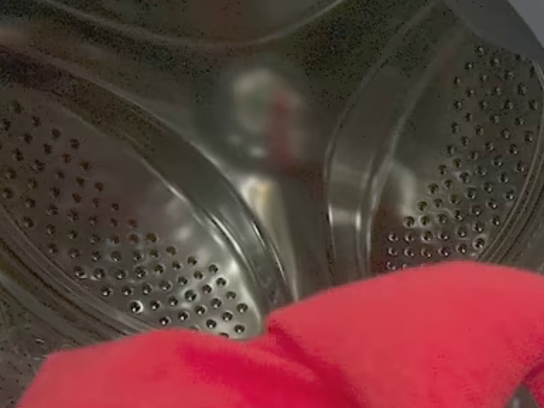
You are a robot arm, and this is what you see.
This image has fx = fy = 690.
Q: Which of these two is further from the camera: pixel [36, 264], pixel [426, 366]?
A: Farther: pixel [36, 264]
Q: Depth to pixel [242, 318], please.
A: 66.3 centimeters.
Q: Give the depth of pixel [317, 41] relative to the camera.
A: Maybe 56.6 centimeters.
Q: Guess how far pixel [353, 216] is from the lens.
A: 62.3 centimeters, roughly.
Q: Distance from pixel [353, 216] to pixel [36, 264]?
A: Around 27.6 centimeters.
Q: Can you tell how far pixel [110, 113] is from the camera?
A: 62.3 centimeters.
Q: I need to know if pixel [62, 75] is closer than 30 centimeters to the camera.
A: Nope.
